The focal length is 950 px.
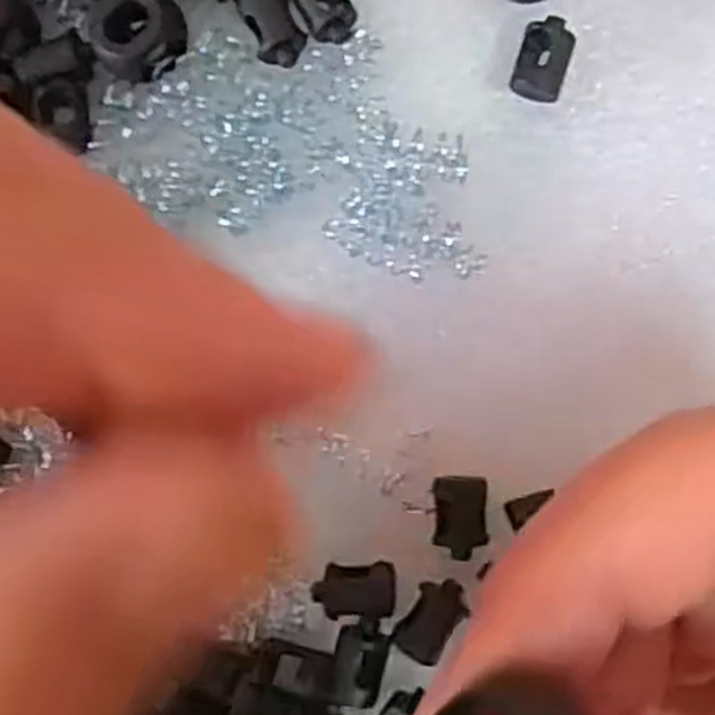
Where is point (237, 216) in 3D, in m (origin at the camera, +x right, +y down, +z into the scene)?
(-0.023, -0.027, 0.183)

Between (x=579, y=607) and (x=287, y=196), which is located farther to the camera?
(x=287, y=196)

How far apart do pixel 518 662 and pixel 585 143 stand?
11.4cm

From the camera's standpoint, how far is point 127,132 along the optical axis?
18.8 cm

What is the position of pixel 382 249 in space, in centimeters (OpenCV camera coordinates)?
(0.5, -2.0, 17.9)

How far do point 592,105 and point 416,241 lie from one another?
0.043 m

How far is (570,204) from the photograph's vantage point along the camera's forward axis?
0.580 ft

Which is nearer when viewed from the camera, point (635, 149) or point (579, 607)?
point (579, 607)

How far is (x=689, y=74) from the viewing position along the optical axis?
0.579 feet

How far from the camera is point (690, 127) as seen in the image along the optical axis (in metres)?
0.175

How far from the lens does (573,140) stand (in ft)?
0.585

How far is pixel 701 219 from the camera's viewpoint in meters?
0.172

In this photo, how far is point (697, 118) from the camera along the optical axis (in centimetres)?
17.5

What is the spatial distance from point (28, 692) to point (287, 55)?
13.7 cm

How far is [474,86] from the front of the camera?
18.1 centimetres

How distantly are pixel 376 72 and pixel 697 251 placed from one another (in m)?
0.069

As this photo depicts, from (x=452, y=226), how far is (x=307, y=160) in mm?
31

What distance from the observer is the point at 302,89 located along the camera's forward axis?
0.601 ft

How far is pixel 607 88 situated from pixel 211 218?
0.261 ft

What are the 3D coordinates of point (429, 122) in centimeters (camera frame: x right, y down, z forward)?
(1.4, -4.5, 18.0)
